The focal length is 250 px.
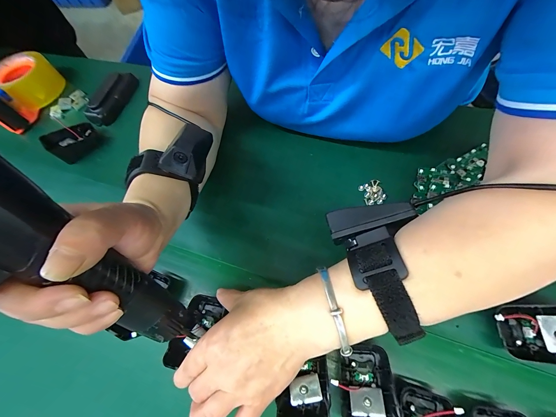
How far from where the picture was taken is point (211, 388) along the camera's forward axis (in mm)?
190

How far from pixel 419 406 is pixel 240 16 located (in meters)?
0.373

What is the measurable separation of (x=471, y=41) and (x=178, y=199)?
0.849ft

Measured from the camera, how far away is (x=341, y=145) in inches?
13.34

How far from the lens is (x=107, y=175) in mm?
375

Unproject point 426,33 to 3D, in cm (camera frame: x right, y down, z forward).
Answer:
(11.1, -13.1, 18.4)

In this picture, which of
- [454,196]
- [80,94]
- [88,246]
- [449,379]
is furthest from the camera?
[80,94]

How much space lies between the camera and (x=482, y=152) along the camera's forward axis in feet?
0.952

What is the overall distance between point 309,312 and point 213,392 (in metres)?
0.100

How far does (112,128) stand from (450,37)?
1.512 ft

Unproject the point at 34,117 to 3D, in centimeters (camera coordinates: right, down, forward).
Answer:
(-43.8, -16.3, 44.1)

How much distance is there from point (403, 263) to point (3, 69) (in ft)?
2.224

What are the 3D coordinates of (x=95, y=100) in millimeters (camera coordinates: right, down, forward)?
(-296, -175, 400)

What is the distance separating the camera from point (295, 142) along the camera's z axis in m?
0.361

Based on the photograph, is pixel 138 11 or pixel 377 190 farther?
pixel 138 11

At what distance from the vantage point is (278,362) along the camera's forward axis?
18.3cm

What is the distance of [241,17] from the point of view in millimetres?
211

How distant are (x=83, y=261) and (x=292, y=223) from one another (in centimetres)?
21.5

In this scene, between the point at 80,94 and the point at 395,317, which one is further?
the point at 80,94

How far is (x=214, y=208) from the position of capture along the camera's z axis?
31.8 centimetres

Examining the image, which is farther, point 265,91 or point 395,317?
point 265,91

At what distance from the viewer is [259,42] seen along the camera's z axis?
22.6 centimetres

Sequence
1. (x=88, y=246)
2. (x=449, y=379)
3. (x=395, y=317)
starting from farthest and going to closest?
(x=449, y=379) > (x=395, y=317) > (x=88, y=246)
